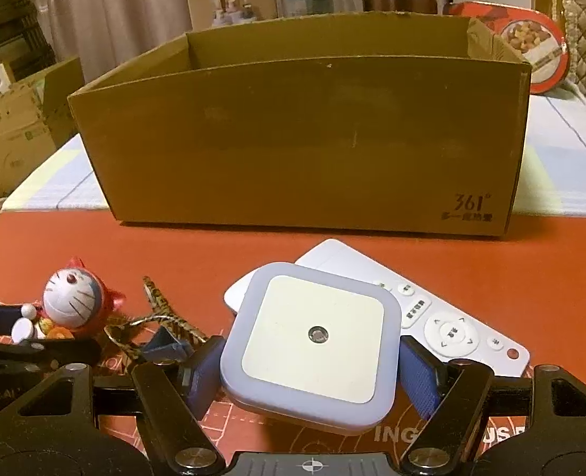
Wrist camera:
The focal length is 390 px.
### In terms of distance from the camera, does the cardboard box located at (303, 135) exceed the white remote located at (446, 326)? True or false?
True

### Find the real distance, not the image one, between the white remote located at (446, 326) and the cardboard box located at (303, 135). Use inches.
5.7

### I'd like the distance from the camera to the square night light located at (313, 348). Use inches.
5.0

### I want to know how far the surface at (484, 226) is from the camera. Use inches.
10.2

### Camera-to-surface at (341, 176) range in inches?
10.3

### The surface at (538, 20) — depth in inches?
16.8

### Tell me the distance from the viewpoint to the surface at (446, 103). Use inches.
8.3

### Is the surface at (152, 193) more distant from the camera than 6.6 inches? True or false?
True

